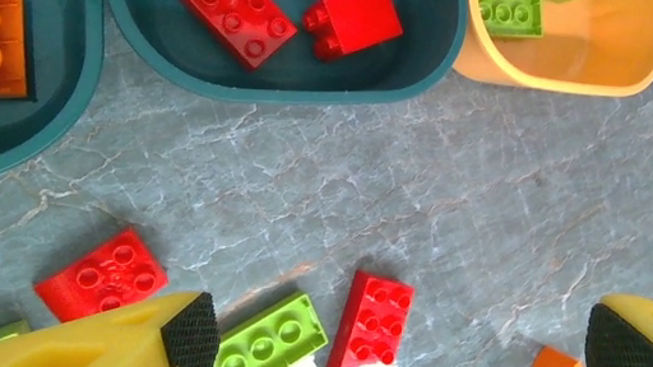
**Which way would a fan aimed from the lime rectangular brick at (283,334) at the orange brick at (14,24) push the air, right or left as seen by the camera?**
Left.

**If the photo were rotated 90 degrees counterclockwise, would the lime rectangular brick at (283,334) appear below or above the orange brick at (14,24)?**
Above.

